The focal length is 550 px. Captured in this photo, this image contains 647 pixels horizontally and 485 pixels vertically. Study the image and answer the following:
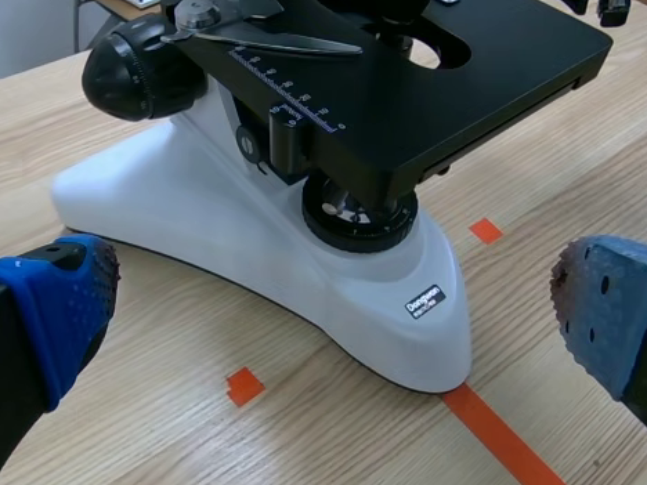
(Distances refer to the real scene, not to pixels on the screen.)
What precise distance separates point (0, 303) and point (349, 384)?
263mm

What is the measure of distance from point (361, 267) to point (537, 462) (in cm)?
14.7

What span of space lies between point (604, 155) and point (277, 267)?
32.8 cm

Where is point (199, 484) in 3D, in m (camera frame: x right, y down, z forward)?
(-0.066, 0.128, 0.279)

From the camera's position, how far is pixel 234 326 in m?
0.34

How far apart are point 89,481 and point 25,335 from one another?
0.23m

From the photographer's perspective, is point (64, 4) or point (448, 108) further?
point (64, 4)

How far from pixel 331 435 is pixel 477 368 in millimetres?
102

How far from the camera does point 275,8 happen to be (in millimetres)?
242

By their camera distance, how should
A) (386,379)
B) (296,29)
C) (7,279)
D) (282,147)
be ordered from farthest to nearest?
(386,379), (296,29), (282,147), (7,279)

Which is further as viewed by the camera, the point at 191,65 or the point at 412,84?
the point at 191,65

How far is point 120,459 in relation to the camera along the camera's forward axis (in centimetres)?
28.4

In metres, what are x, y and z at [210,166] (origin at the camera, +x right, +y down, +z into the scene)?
(-0.072, -0.049, 0.347)

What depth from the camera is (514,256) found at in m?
0.40

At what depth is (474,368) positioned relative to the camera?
338 mm

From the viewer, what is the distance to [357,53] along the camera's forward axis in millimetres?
224

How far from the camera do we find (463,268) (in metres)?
0.39

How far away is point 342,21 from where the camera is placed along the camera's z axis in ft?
0.79

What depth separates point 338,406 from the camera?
313 millimetres

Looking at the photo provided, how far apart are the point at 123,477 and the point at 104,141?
28.3 centimetres

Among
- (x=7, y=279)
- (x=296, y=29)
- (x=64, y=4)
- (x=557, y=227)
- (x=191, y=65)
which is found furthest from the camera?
(x=64, y=4)

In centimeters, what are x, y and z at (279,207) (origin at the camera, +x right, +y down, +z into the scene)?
(-2.5, -2.0, 31.3)
